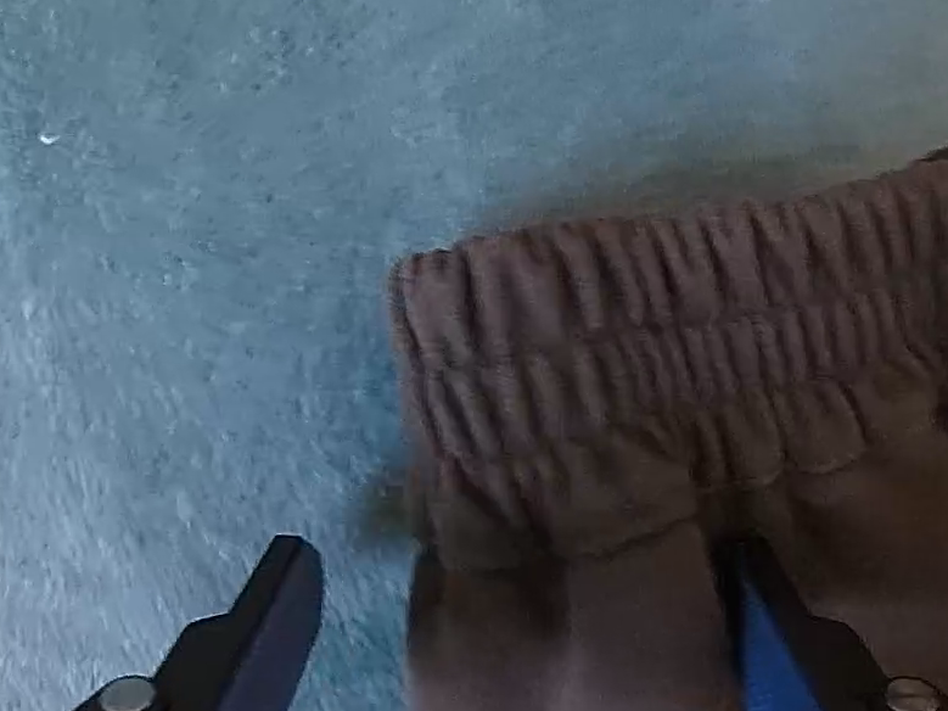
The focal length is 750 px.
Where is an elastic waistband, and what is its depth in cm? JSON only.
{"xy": [561, 330], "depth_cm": 10.8}
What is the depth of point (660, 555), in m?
0.112
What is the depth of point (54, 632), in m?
0.105
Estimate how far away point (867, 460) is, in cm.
11.9
